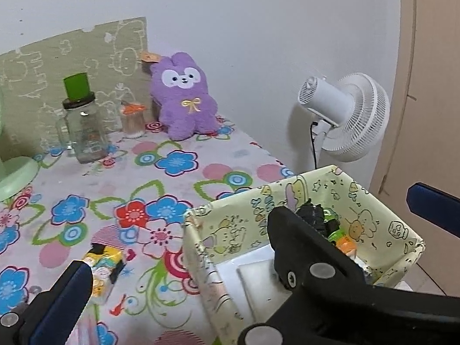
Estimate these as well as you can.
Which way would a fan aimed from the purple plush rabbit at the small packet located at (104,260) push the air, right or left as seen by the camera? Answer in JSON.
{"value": "left"}
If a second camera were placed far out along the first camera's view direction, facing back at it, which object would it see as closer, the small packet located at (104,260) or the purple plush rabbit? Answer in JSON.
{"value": "the purple plush rabbit"}
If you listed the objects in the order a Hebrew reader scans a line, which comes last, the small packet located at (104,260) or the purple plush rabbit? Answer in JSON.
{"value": "the small packet"}
